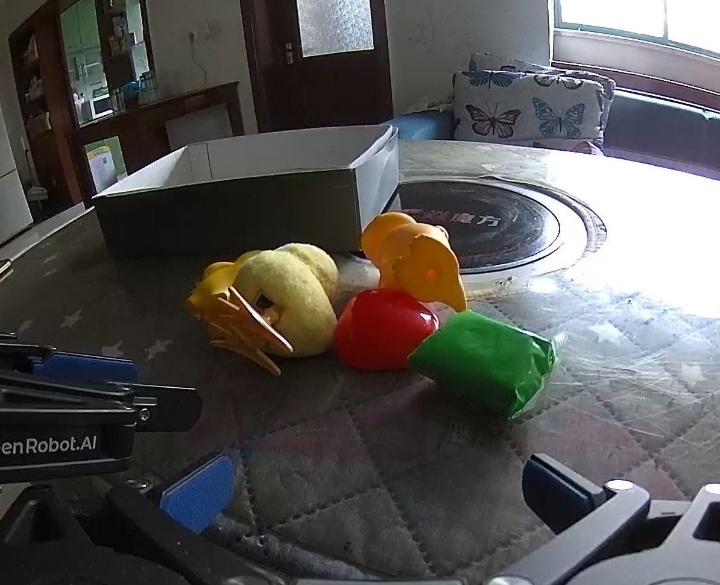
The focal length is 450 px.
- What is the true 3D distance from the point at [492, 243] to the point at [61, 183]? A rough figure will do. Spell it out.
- four thousand three hundred fifty-eight millimetres
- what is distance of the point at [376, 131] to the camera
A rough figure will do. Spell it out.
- four hundred eighty-three millimetres
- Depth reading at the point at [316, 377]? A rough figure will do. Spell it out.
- two hundred thirty-six millimetres
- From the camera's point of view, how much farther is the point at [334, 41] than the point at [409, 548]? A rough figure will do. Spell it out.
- two thousand two hundred fifty-three millimetres
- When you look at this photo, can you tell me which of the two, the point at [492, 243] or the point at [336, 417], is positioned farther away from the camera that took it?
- the point at [492, 243]
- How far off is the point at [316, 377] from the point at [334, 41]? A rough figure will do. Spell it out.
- two thousand six hundred seventy millimetres
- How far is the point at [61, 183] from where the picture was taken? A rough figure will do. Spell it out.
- three thousand four hundred forty-four millimetres
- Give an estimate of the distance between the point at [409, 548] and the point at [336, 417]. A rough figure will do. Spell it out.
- seventy-eight millimetres
